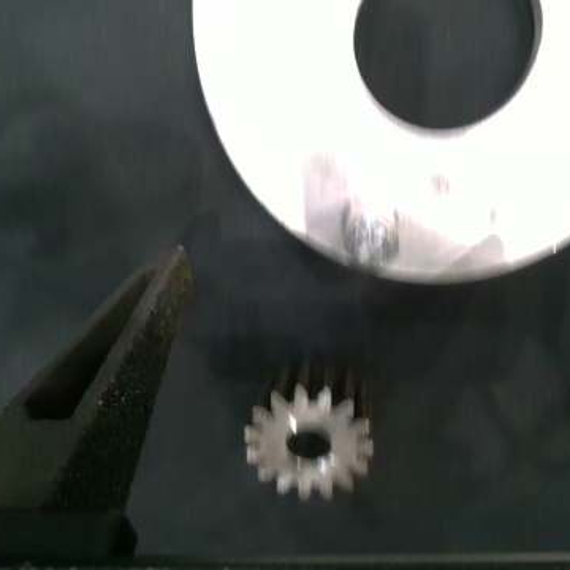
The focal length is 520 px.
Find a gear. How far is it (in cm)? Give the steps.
Pixel: (309, 442)
Opposite edges: (304, 365), (312, 488)
Apparent span = √((312 - 304)² + (488 - 365)²) = 123 px
Real span ≈ 4.1 cm
Depth = focal length × real span / apparent span = 520 × 4.1 / 123 = 17.3 cm
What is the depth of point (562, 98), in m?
0.141
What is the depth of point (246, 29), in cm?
13.8
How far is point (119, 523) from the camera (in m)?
0.062
